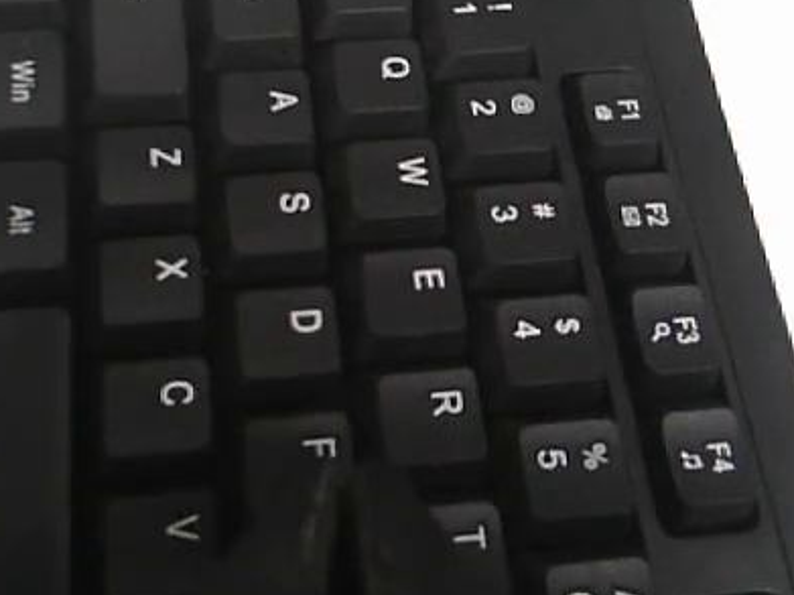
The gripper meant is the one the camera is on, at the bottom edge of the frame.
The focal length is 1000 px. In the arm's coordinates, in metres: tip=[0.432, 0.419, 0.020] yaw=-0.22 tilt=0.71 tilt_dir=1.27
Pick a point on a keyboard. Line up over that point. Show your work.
Keyboard: pixel (234, 185)
Going straight down, the gripper lands at: (332, 589)
Error right in the image ≈ -0.015 m
Error up in the image ≈ 0.059 m
Image right, in the arm's axes = (cos(yaw), sin(yaw)) = (cos(-0.22), sin(-0.22)) = (0.976, -0.218)
Image up, in the arm's axes = (-sin(yaw), cos(yaw)) = (0.218, 0.976)
Move = error right × image right + error up × image up = -0.015 × (0.976, -0.218) + 0.059 × (0.218, 0.976) = (-0.002, 0.061) m
New position = tip + move = (0.432, 0.419) + (-0.002, 0.061) = (0.430, 0.480) m
Distance to move = √((-0.002)² + 0.061²) = 0.061 m
Lined up already (within 0.02 m)? 0.061 ≥ 0.02, so no
